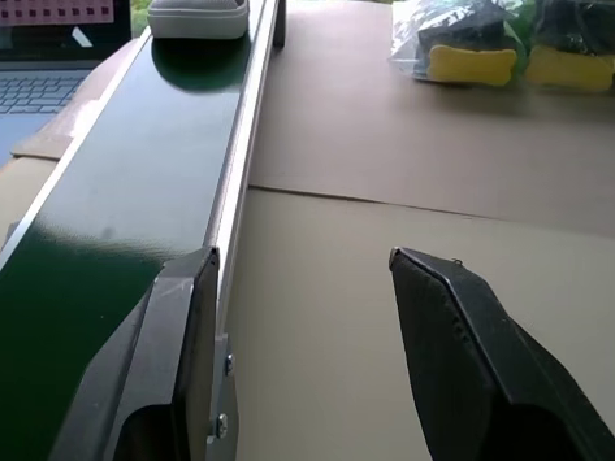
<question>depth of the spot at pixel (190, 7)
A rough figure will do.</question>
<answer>34 cm</answer>
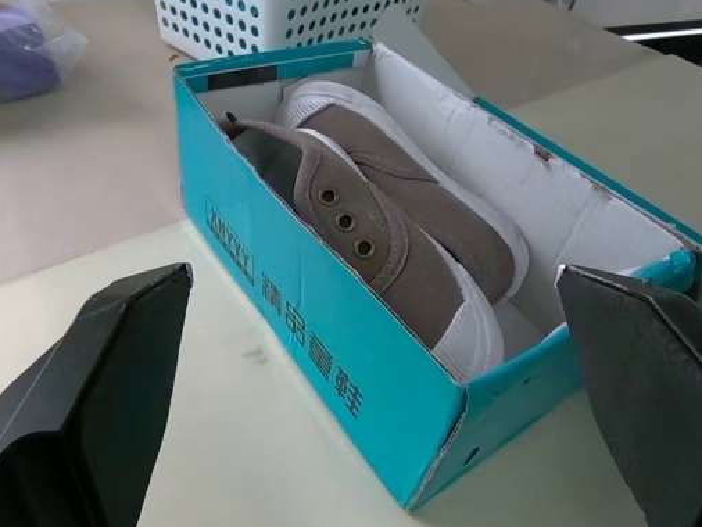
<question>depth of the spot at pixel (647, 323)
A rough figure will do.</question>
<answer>8 cm</answer>
